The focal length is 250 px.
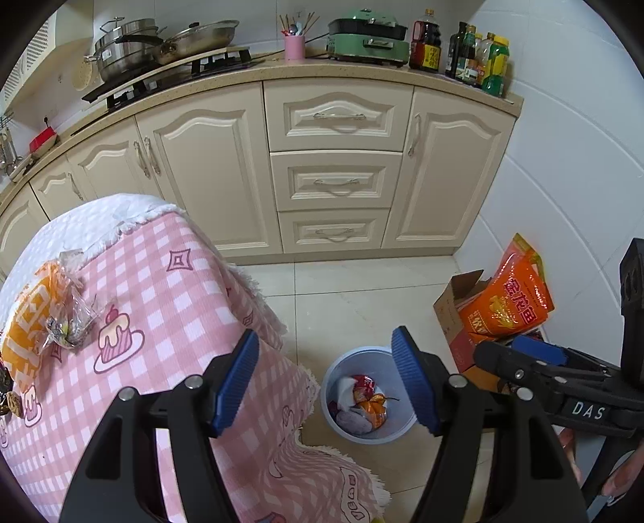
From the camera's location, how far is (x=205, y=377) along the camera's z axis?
80 mm

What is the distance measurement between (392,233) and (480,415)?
95.4 cm

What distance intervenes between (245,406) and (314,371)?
2.435ft

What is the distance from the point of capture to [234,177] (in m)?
0.704

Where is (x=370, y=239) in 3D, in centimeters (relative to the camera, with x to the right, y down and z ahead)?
(18.5, -12.0, 98.5)

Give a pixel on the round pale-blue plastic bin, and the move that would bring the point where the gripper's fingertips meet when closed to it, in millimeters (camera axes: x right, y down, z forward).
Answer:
(368,396), offset (139, 361, 558)

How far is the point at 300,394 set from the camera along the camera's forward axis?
261mm

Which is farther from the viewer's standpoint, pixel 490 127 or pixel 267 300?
pixel 267 300

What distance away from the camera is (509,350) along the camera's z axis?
109 mm

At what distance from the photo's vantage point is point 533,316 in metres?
0.554

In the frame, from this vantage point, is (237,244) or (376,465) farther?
(237,244)

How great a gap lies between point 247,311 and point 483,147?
2.852ft

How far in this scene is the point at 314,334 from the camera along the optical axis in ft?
2.915

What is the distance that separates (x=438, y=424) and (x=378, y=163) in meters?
0.763

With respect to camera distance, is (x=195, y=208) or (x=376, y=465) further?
(x=195, y=208)

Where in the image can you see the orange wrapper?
(28,318)

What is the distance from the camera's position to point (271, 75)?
18.42 inches

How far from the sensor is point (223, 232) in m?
0.885

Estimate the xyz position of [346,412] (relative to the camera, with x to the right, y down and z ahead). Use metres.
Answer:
(0.068, 0.432, 0.655)
